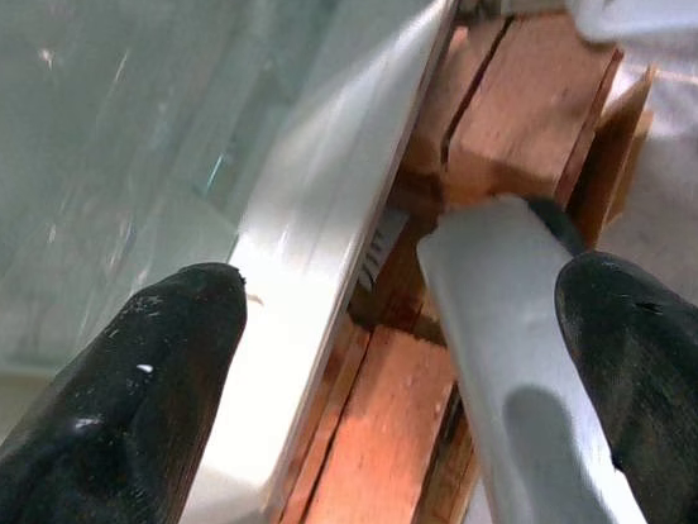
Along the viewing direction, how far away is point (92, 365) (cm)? approximately 6.7 cm
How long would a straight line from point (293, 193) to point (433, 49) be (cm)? approximately 15.3 cm
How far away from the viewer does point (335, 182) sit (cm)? approximately 36.0 cm
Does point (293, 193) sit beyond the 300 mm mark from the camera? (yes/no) yes
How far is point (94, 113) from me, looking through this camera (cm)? approximately 23.8 cm
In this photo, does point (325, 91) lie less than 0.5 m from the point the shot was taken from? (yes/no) yes
